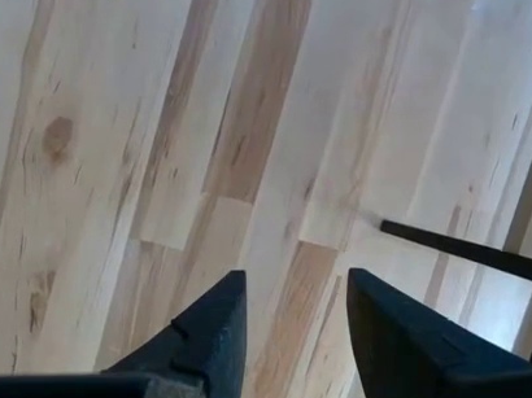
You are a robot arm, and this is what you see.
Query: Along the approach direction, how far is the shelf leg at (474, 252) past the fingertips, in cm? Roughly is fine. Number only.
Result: 13
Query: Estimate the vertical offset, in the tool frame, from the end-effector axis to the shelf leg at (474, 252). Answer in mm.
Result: down 52
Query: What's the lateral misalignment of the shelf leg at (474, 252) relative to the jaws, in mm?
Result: right 117
